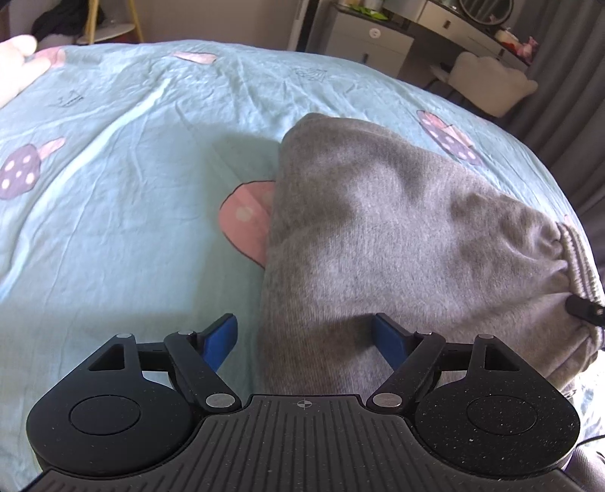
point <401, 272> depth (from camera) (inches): 6.7
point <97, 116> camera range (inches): 9.5
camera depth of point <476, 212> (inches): 8.1
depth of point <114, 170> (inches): 8.1
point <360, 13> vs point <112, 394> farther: point <360, 13>
